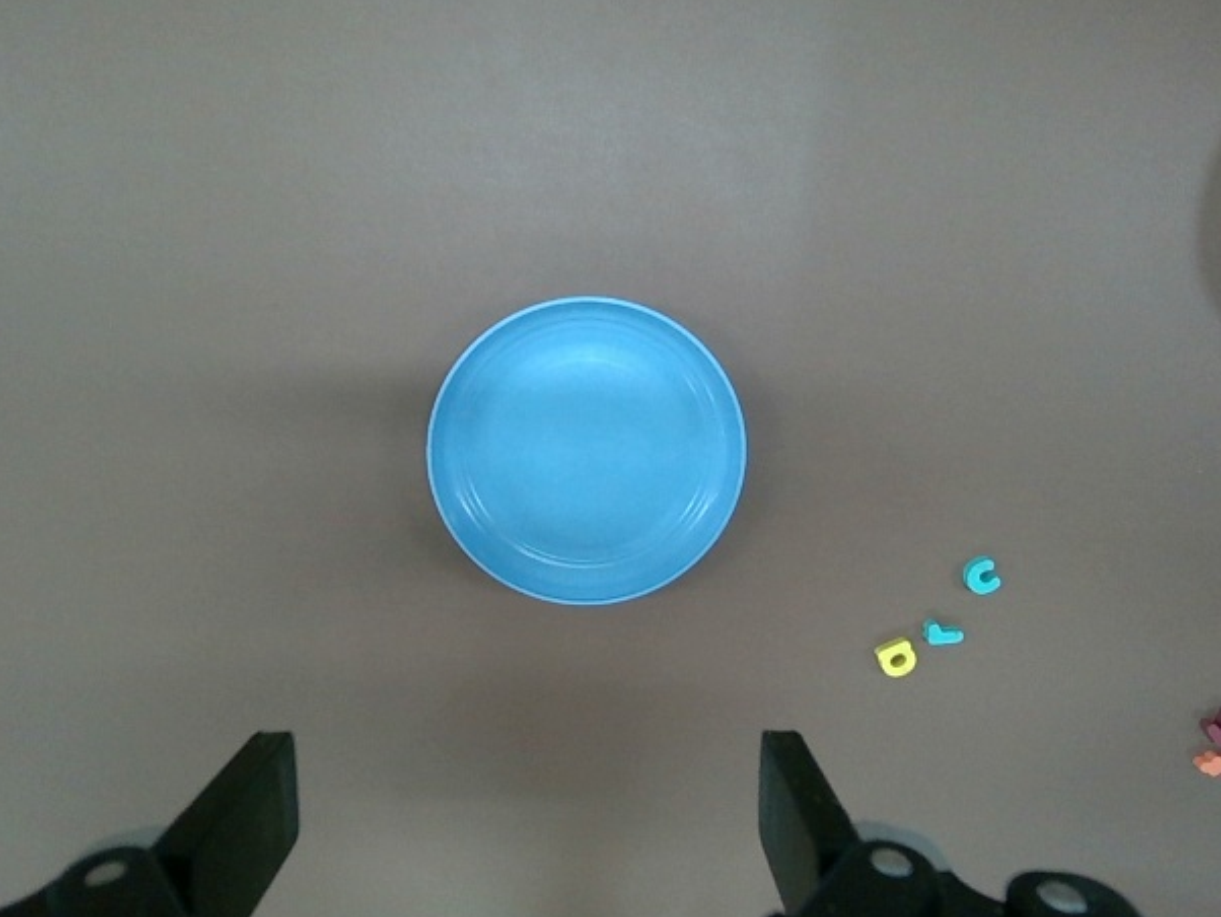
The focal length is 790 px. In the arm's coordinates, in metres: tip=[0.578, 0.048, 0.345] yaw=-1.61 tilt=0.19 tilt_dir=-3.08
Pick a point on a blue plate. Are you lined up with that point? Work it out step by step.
Blue plate: at (585, 451)
Going straight down, the gripper lands at: (553, 401)
Error right in the picture ≈ 0.020 m
Error up in the picture ≈ -0.033 m
Picture right, in the arm's axes = (cos(yaw), sin(yaw)) = (cos(-1.61), sin(-1.61)) = (-0.039, -0.999)
Picture up, in the arm's axes = (-sin(yaw), cos(yaw)) = (0.999, -0.039)
Move = error right * picture right + error up * picture up = 0.020 * (-0.039, -0.999) + (-0.033) * (0.999, -0.039) = (-0.034, -0.019) m
Target = tip + move = (0.578, 0.048) + (-0.034, -0.019) = (0.544, 0.029) m
Length of the move = sqrt((-0.034)^2 + (-0.019)^2) = 0.039 m
Lined up (within 0.02 m)? 0.039 >= 0.02, so no
